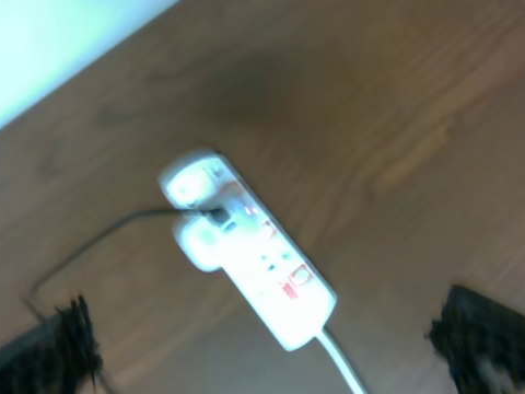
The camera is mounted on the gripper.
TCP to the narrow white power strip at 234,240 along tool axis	8.0 in
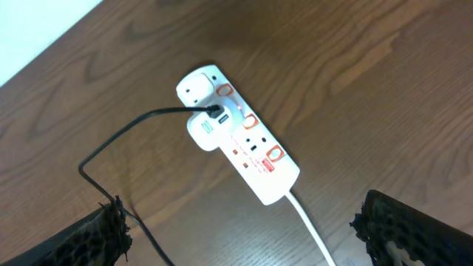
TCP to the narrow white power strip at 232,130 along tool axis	7.9 in
